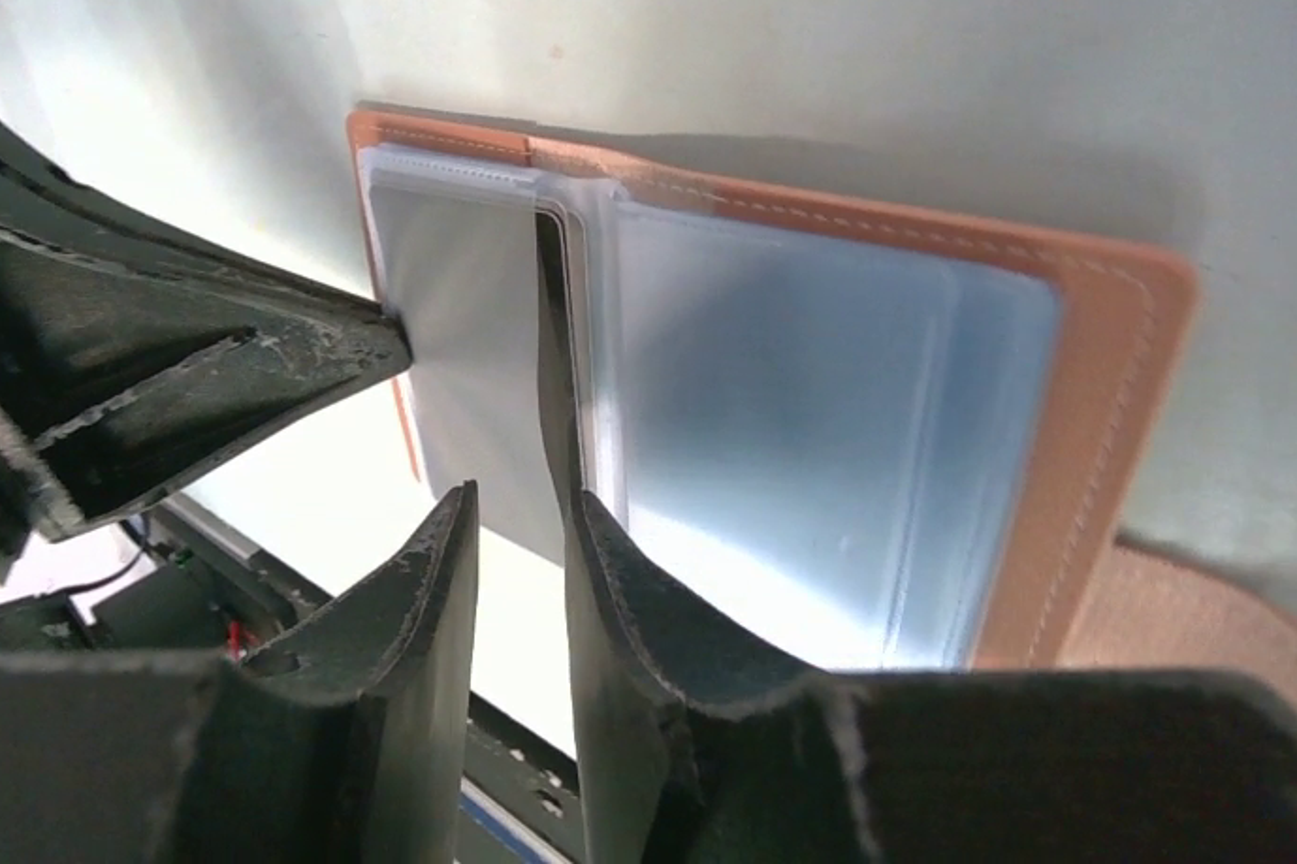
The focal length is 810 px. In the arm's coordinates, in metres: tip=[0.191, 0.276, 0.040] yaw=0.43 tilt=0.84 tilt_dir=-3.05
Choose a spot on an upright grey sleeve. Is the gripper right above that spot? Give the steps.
Upright grey sleeve: at (465, 339)
Spot straight below the gripper: (609, 446)
Gap right in the image ≈ -0.041 m
Gap up in the image ≈ 0.008 m
Image right, in the arm's axes = (cos(yaw), sin(yaw)) = (cos(0.43), sin(0.43)) = (0.909, 0.417)
Image up, in the arm's axes = (-sin(yaw), cos(yaw)) = (-0.417, 0.909)
Move = gap right × image right + gap up × image up = -0.041 × (0.909, 0.417) + 0.008 × (-0.417, 0.909) = (-0.041, -0.010) m
New position = tip + move = (0.191, 0.276) + (-0.041, -0.010) = (0.150, 0.266) m
Length of the move = √((-0.041)² + (-0.010)²) = 0.042 m
Lined up (within 0.02 m)? 0.042 ≥ 0.02, so no
